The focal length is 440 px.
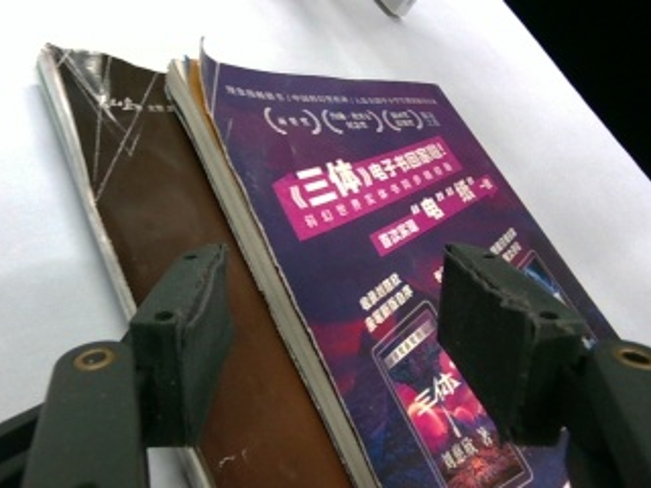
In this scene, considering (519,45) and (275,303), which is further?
(519,45)

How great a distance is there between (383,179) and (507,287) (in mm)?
125

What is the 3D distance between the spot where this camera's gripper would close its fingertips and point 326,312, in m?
0.035

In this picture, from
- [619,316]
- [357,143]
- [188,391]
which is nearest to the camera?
[188,391]

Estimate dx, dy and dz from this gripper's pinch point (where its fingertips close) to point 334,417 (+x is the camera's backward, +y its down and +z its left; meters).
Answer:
(-0.017, 0.044, 0.000)

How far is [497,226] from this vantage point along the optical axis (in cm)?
23.4

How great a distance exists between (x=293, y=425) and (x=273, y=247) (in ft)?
0.182

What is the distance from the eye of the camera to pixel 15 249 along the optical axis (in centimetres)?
11.8

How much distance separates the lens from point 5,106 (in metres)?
0.138

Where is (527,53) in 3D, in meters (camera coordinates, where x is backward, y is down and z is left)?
(-0.481, -0.203, -0.215)

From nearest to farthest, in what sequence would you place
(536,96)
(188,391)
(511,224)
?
1. (188,391)
2. (511,224)
3. (536,96)

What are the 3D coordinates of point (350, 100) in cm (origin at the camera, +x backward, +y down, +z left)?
(-22.3, -7.2, -1.2)

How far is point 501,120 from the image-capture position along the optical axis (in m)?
0.346

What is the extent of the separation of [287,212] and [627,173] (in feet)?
1.381

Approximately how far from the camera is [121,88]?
0.506ft

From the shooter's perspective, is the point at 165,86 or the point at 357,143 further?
the point at 357,143

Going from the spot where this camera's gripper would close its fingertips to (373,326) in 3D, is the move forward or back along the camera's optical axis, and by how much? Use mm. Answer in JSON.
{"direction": "forward", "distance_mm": 42}

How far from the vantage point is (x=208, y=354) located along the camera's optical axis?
0.269 ft

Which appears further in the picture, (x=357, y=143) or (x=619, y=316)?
(x=619, y=316)

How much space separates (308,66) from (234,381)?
18.3 cm

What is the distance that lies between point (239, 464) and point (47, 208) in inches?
3.70

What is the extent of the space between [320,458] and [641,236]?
362 mm

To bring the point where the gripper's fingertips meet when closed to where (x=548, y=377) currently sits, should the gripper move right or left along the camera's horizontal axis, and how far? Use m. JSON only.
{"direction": "right", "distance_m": 0.034}

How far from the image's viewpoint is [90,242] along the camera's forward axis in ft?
0.430

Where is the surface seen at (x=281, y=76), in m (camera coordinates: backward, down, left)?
(-0.200, -0.076, 0.020)

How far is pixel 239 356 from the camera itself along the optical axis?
13.2 cm

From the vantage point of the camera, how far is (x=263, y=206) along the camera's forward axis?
0.151 meters
